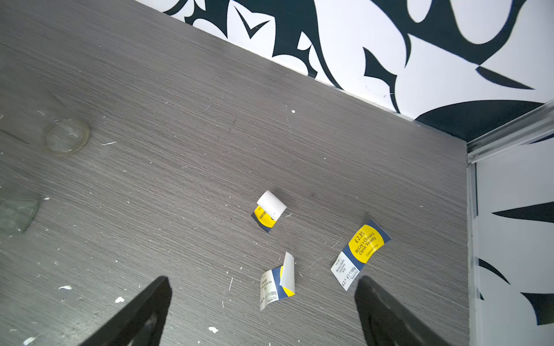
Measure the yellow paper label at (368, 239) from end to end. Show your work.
Actual span ≈ 5.5 cm
Edge pixels: (353, 255), (377, 231)
Span in the image = sqrt((377 - 353)^2 + (255 - 231)^2) = 34 px
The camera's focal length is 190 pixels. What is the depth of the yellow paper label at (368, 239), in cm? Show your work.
Distance = focal length * actual span / span in the image = 190 * 5.5 / 34 = 30.7 cm
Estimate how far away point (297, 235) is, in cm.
32.4
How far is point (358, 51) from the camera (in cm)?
40.4
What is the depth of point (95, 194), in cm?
31.6
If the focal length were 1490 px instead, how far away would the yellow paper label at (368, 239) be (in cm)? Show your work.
Distance = focal length * actual span / span in the image = 1490 * 5.5 / 34 = 241.0 cm
